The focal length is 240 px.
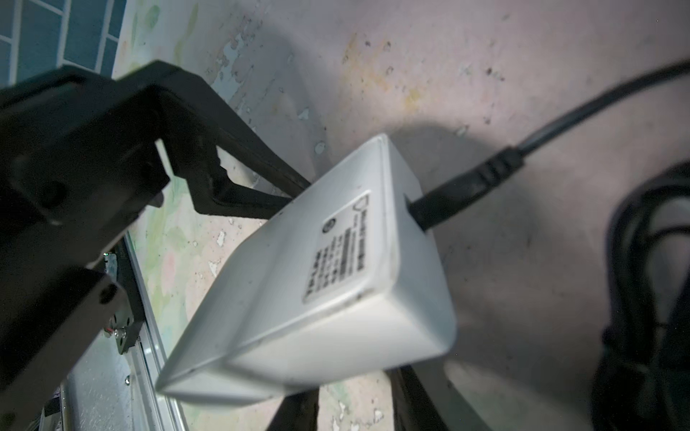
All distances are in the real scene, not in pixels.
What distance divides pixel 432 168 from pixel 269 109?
11.4 cm

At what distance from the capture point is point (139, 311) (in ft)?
0.878

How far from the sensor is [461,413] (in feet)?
0.291

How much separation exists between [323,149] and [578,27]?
0.335 feet

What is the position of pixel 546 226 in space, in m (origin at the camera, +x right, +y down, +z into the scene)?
(0.062, 0.000, 0.077)

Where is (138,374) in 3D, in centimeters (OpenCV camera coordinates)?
(-24.0, 15.7, 27.3)

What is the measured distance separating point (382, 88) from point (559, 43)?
0.201 ft

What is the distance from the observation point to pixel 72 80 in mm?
80

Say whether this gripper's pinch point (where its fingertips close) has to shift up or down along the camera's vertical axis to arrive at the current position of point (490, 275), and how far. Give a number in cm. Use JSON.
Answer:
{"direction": "up", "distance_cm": 3.4}

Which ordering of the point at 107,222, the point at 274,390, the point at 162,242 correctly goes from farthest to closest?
the point at 162,242
the point at 107,222
the point at 274,390

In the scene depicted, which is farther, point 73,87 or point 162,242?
point 162,242

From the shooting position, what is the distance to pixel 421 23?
10.1 centimetres

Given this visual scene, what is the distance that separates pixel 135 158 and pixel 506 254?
141 mm

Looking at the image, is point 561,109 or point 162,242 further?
point 162,242

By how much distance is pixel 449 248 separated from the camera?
0.092 meters

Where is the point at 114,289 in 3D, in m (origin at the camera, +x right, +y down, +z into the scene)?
(-0.096, 0.024, 0.098)

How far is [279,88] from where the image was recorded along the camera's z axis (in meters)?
0.151

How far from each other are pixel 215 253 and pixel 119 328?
207 mm

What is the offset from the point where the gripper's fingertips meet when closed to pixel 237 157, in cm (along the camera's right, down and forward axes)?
(-4.8, -7.8, 1.0)

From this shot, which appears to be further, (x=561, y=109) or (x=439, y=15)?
(x=439, y=15)

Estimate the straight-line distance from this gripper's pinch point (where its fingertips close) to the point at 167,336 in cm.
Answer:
23.1

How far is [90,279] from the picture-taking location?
0.090 metres

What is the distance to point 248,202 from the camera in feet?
0.423

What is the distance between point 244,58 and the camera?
0.567 feet

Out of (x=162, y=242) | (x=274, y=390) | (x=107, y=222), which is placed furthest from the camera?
(x=162, y=242)

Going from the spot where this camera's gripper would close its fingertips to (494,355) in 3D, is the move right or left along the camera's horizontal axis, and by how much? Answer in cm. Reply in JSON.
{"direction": "right", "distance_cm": 5.0}
